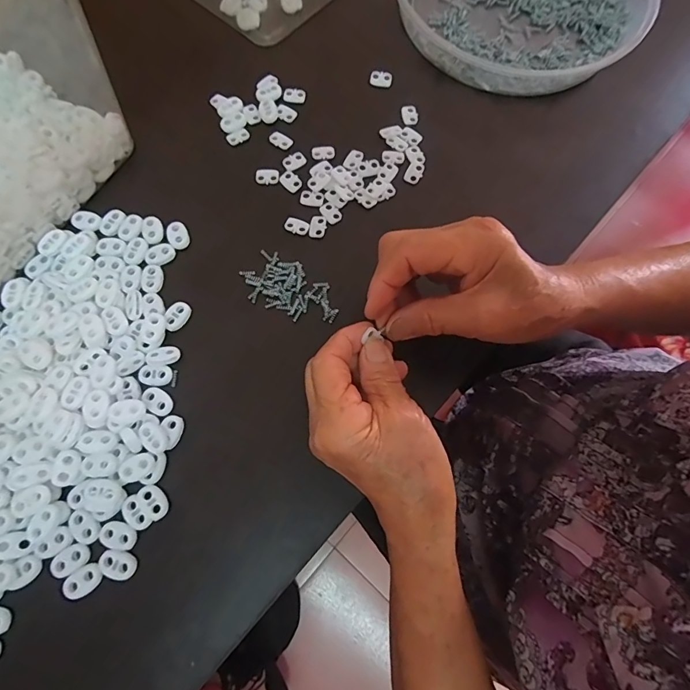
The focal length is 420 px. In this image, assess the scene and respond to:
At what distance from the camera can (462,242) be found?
8.54 inches

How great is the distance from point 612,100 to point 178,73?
1.277 ft

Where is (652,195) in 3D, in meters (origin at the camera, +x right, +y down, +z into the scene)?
(0.943, -0.459, 1.289)

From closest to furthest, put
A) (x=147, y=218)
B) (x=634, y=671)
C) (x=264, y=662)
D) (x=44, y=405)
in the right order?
(x=634, y=671) < (x=44, y=405) < (x=147, y=218) < (x=264, y=662)

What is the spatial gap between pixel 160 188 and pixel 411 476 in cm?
29.3

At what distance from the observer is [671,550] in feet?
0.681

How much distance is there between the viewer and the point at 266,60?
1.234ft

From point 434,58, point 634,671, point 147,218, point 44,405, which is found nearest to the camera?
point 634,671

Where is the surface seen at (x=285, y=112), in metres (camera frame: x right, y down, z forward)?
(-0.052, -0.201, 0.364)

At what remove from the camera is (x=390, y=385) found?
238 mm

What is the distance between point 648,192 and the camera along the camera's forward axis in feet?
4.232

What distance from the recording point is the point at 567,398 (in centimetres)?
33.3

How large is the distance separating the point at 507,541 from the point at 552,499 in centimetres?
6.2

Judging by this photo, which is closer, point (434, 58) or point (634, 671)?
point (634, 671)

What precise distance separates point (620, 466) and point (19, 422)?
0.380 m

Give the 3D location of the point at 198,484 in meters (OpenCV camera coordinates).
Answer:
(-0.097, 0.092, 0.278)

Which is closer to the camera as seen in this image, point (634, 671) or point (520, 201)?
point (634, 671)

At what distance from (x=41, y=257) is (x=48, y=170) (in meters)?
0.063

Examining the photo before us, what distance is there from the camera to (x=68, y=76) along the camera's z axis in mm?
356

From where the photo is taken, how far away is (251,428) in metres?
0.297

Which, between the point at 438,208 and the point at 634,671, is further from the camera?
the point at 438,208

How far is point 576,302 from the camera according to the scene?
24.2 cm

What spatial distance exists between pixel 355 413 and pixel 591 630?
16.6 cm
